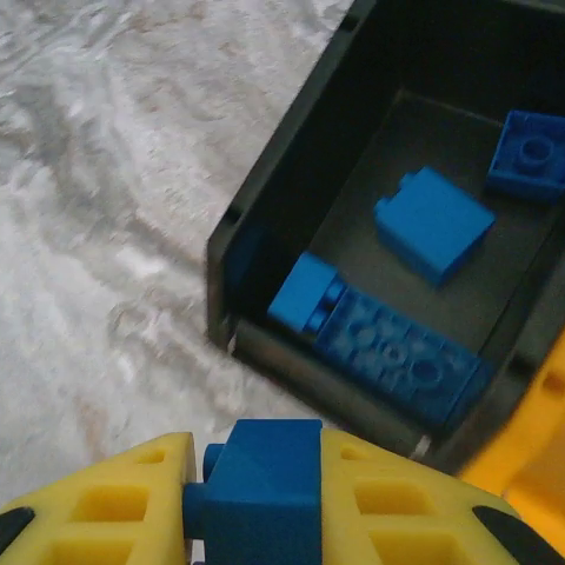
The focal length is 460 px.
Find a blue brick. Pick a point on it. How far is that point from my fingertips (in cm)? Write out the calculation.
Where the fingertips would meet: pixel (252, 457), depth ≈ 9.3 cm
Blue brick: pixel (534, 161), depth ≈ 19.8 cm
Ahead = object depth - fingertip depth = 19.8 - 9.3 = 10.5 cm
Right of the fingertips ≈ 12.4 cm
Down from the fingertips ≈ -8.8 cm
Total distance = √(ahead² + right² + down²) = √(10.5² + 12.4² + (-8.8)²) = 18.5 cm
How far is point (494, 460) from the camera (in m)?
0.147
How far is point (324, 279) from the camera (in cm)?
21.0
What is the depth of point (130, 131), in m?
0.311
